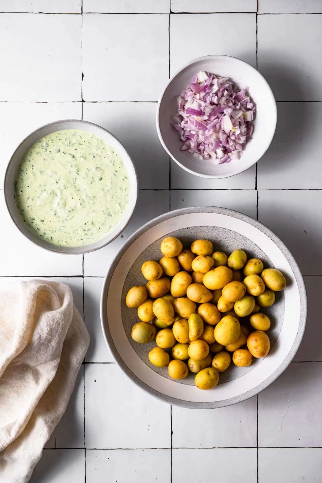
<question>What's the 3D distance the gray rim of bowl located at (x=267, y=380) to the white bowl of shallot located at (x=216, y=117)? No need to be exact. Reply in plain English.</question>
<answer>The Euclidean distance from the gray rim of bowl located at (x=267, y=380) to the white bowl of shallot located at (x=216, y=117) measures 31 centimeters.</answer>
<question>What's the 3D distance pixel (x=309, y=271) to the small round potato located at (x=258, y=344)? No need to be exact. Reply in plain English.</question>
<answer>The Euclidean distance from pixel (x=309, y=271) to the small round potato located at (x=258, y=344) measures 14 centimeters.</answer>
<question>What's the 3D distance pixel (x=284, y=34) to the bowl of baby potatoes located at (x=203, y=306)? No need to be exact. Reply in plain English.</question>
<answer>The Euclidean distance from pixel (x=284, y=34) to the bowl of baby potatoes located at (x=203, y=306) measures 35 centimeters.</answer>
<question>What's the 3D distance the gray speckled bowl located at (x=224, y=241) to pixel (x=218, y=23)? No need to be exact. Reply in plain English.</question>
<answer>The Euclidean distance from the gray speckled bowl located at (x=224, y=241) to pixel (x=218, y=23) measures 27 centimeters.</answer>
<question>Say whether the gray speckled bowl located at (x=224, y=241) is located less than 27 centimeters from the camera that shot this.</question>
<answer>No.</answer>
<question>what is distance of the bowl of baby potatoes located at (x=203, y=306) to the camera
No need to be exact. Reply in plain English.</question>
<answer>The depth of the bowl of baby potatoes located at (x=203, y=306) is 60 centimeters.</answer>
<question>What is the depth value of the white bowl of shallot located at (x=216, y=117)? No need to be exact. Reply in plain English.</question>
<answer>The distance from the camera to the white bowl of shallot located at (x=216, y=117) is 62 centimeters.</answer>
